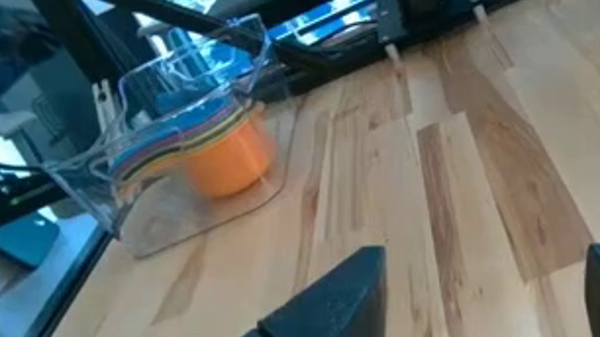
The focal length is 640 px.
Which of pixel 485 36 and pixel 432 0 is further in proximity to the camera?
pixel 432 0

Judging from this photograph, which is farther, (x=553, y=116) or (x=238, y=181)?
(x=238, y=181)

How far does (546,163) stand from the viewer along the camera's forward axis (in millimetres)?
396

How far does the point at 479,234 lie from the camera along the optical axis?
1.221ft

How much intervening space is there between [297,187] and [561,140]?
0.23 metres

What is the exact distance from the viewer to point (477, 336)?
1.001 feet

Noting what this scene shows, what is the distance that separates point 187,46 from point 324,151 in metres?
0.24

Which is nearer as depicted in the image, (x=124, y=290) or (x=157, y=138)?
(x=157, y=138)

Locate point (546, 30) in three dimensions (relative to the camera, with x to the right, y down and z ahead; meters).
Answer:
(0.236, -0.134, 0.579)

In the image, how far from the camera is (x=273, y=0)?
3.703 ft

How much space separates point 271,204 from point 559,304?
30.1 centimetres

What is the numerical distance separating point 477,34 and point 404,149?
21.8cm

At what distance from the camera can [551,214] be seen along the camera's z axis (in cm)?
35.0

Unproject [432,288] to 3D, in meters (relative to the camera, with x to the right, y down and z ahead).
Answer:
(0.075, 0.068, 0.352)

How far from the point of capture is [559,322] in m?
0.28

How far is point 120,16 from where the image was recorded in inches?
30.61

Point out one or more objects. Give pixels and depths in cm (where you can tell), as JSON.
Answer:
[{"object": "orange cup", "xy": [228, 159], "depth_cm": 53.9}, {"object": "basket", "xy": [167, 102]}]

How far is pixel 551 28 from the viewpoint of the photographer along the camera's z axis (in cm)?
57.1
